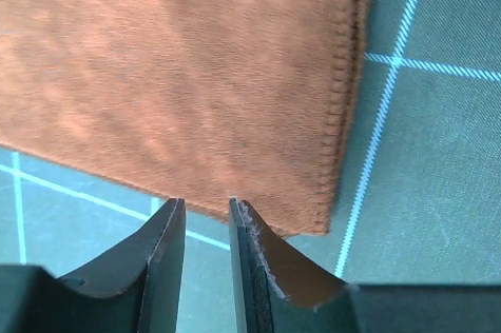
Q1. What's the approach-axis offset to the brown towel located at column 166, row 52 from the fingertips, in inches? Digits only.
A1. 2.9

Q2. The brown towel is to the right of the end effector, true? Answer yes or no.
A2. No

